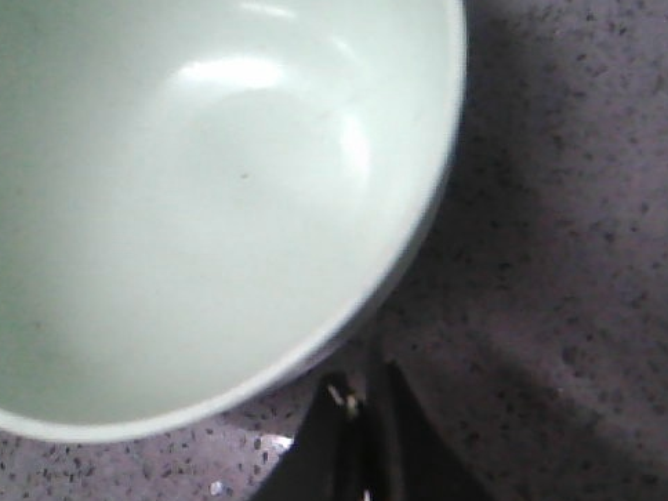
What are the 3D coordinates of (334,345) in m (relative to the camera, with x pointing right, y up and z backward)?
(0.000, -0.016, -0.117)

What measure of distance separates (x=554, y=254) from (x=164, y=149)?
0.359ft

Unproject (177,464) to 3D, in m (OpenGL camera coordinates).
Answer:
(-0.039, -0.053, -0.173)

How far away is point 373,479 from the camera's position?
0.09 m

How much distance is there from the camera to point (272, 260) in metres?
0.18

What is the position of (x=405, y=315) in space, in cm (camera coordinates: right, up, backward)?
(1.7, -1.6, -16.5)

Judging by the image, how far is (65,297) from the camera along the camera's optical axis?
0.555 feet

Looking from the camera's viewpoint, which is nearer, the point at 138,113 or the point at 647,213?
the point at 647,213

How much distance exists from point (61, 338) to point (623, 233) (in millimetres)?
131

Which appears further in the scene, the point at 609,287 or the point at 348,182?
the point at 348,182

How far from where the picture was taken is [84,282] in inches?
6.90

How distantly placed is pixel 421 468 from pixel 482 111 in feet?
0.38

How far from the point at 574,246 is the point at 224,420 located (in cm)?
9.5

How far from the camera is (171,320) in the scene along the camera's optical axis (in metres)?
0.17

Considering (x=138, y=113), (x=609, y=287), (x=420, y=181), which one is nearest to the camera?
(x=420, y=181)

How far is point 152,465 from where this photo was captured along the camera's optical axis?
0.17 m

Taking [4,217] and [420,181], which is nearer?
[420,181]

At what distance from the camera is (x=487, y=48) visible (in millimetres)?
178

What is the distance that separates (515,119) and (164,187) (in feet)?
0.32

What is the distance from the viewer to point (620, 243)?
15.5 cm

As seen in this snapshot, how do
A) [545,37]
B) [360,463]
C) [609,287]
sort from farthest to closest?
[545,37], [609,287], [360,463]

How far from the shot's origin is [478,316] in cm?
16.0

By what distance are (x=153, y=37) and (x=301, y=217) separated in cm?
6.6
